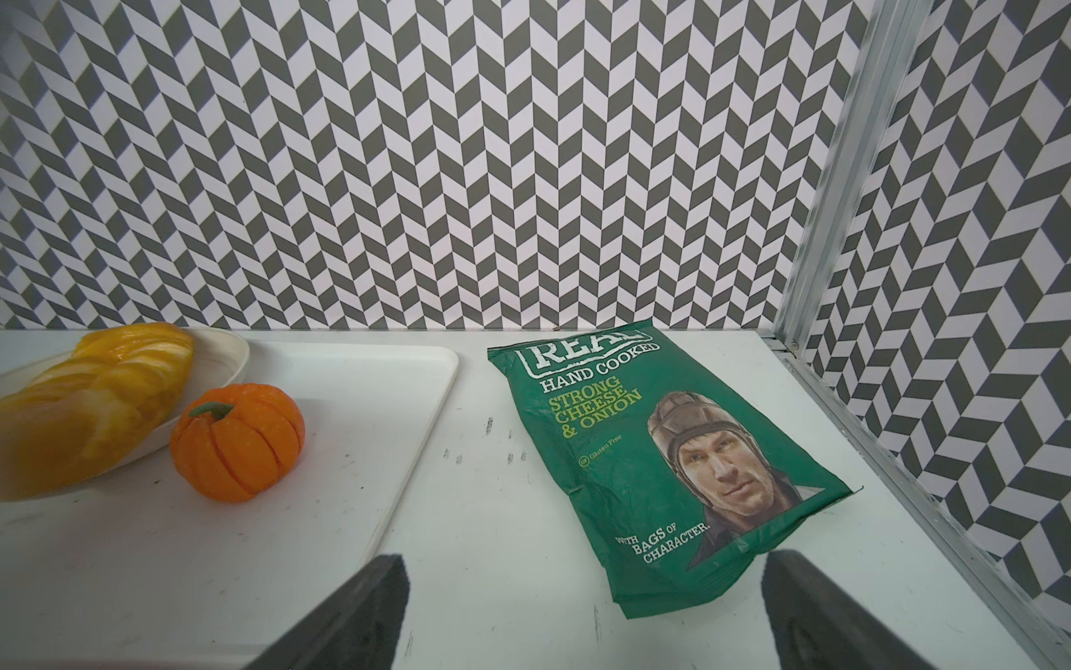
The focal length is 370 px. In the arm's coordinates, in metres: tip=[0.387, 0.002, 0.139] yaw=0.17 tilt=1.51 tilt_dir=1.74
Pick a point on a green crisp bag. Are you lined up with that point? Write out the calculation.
Green crisp bag: at (667, 453)
Going straight down, the gripper lands: below the picture
Gap right in the picture ≈ 0.070 m
Gap up in the picture ≈ 0.138 m
Picture right, in the arm's axes = (cos(yaw), sin(yaw)) = (cos(0.17), sin(0.17)) = (0.986, 0.169)
Picture up, in the arm's axes = (-sin(yaw), cos(yaw)) = (-0.169, 0.986)
Move = gap right * picture right + gap up * picture up = 0.070 * (0.986, 0.169) + 0.138 * (-0.169, 0.986) = (0.046, 0.148) m
New position = tip + move = (0.387, 0.002) + (0.046, 0.148) = (0.433, 0.150) m
Distance to move = sqrt(0.046^2 + 0.148^2) = 0.155 m
Lined up (within 0.02 m)? 0.155 >= 0.02, so no
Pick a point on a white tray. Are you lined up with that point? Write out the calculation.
White tray: at (347, 394)
Going straight down, the gripper lands: below the picture
Gap right in the picture ≈ -0.211 m
Gap up in the picture ≈ 0.233 m
Picture right, in the arm's axes = (cos(yaw), sin(yaw)) = (cos(0.17), sin(0.17)) = (0.986, 0.169)
Picture up, in the arm's axes = (-sin(yaw), cos(yaw)) = (-0.169, 0.986)
Move = gap right * picture right + gap up * picture up = -0.211 * (0.986, 0.169) + 0.233 * (-0.169, 0.986) = (-0.247, 0.194) m
New position = tip + move = (0.387, 0.002) + (-0.247, 0.194) = (0.140, 0.196) m
Distance to move = sqrt((-0.247)^2 + 0.194^2) = 0.314 m
Lined up (within 0.02 m)? 0.314 >= 0.02, so no
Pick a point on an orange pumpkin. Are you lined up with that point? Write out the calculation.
Orange pumpkin: at (237, 441)
Going straight down, the gripper lands: below the picture
Gap right in the picture ≈ -0.213 m
Gap up in the picture ≈ 0.122 m
Picture right, in the arm's axes = (cos(yaw), sin(yaw)) = (cos(0.17), sin(0.17)) = (0.986, 0.169)
Picture up, in the arm's axes = (-sin(yaw), cos(yaw)) = (-0.169, 0.986)
Move = gap right * picture right + gap up * picture up = -0.213 * (0.986, 0.169) + 0.122 * (-0.169, 0.986) = (-0.231, 0.084) m
New position = tip + move = (0.387, 0.002) + (-0.231, 0.084) = (0.156, 0.086) m
Distance to move = sqrt((-0.231)^2 + 0.084^2) = 0.246 m
Lined up (within 0.02 m)? 0.246 >= 0.02, so no
